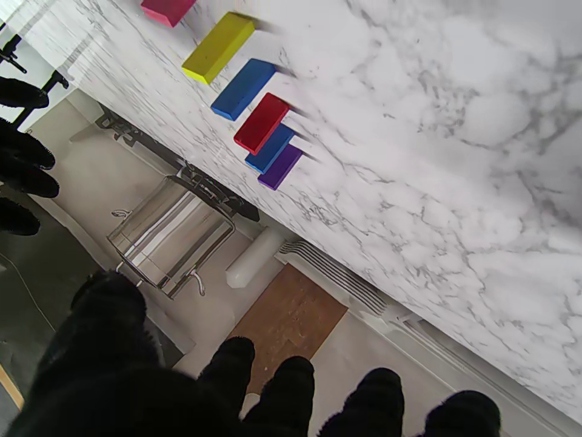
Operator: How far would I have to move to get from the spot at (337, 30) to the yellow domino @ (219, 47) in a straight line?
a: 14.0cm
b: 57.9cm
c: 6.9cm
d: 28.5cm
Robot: c
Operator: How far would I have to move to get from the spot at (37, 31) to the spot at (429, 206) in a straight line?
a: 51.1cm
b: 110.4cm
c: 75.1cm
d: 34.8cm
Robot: c
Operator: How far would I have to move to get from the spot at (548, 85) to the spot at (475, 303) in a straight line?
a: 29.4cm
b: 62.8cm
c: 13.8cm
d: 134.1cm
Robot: a
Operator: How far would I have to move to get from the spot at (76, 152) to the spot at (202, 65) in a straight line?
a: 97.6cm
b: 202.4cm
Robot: a
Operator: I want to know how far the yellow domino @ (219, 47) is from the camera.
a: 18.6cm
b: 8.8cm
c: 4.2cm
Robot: a
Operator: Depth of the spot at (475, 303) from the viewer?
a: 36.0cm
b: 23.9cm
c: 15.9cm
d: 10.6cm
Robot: a
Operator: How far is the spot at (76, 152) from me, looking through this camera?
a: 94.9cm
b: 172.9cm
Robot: a
